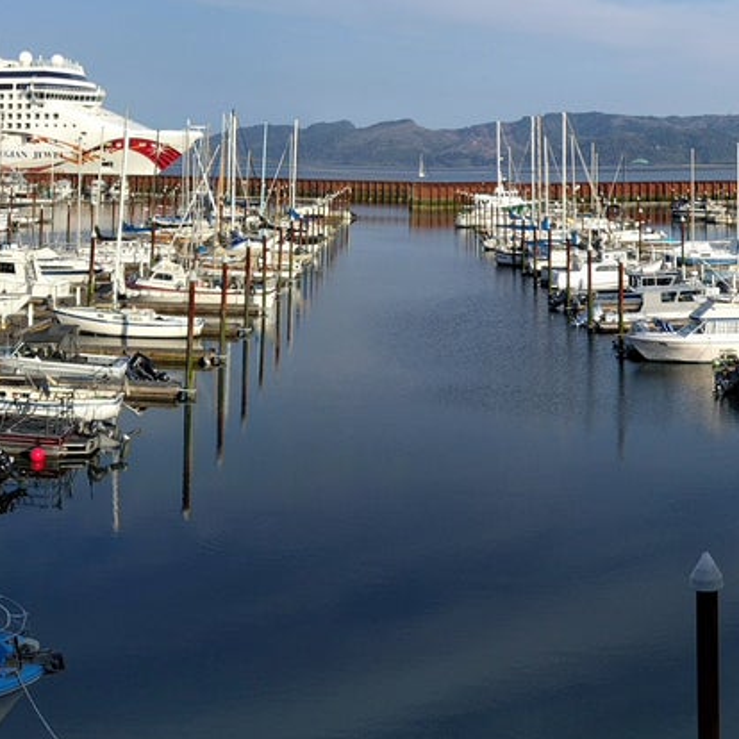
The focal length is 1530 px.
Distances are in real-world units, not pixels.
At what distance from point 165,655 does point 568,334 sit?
81.6 ft

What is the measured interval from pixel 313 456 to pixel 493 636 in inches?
370

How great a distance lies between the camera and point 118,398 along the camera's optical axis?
999 inches

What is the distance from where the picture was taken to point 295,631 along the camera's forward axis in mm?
16546

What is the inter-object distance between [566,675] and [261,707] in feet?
10.1

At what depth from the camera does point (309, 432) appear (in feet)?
89.7

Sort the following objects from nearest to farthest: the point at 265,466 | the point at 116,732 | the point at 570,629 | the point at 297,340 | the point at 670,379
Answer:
the point at 116,732
the point at 570,629
the point at 265,466
the point at 670,379
the point at 297,340

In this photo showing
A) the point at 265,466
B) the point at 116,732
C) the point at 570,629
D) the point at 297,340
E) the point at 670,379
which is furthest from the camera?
the point at 297,340

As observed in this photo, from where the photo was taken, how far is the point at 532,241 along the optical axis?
57489mm

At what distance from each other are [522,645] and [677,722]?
2.37 m

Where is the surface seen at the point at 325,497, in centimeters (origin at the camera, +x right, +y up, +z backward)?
(-64, -188, -2253)

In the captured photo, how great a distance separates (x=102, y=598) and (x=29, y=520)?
135 inches

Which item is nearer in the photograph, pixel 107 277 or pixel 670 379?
pixel 670 379

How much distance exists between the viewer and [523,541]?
2018 centimetres

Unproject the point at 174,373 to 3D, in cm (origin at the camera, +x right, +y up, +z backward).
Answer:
(-405, -9, -3168)

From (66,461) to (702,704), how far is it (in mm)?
15018

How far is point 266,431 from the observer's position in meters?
27.2

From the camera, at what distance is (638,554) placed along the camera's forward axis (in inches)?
772

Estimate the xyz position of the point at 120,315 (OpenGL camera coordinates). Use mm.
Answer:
(-5524, 1209, -33896)

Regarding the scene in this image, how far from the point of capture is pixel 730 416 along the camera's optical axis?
28255 millimetres

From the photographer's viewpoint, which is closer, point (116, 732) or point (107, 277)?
point (116, 732)

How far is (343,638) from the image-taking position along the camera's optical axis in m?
16.3
